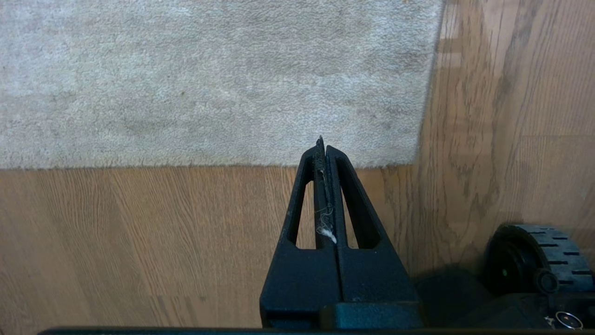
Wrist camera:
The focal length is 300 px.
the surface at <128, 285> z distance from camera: 0.603 m.
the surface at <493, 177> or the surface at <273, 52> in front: The surface at <273, 52>.
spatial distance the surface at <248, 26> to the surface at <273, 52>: 0.044 m.
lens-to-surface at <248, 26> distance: 0.389 m.
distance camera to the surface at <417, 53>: 0.391 m.
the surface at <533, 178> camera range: 0.474 m.
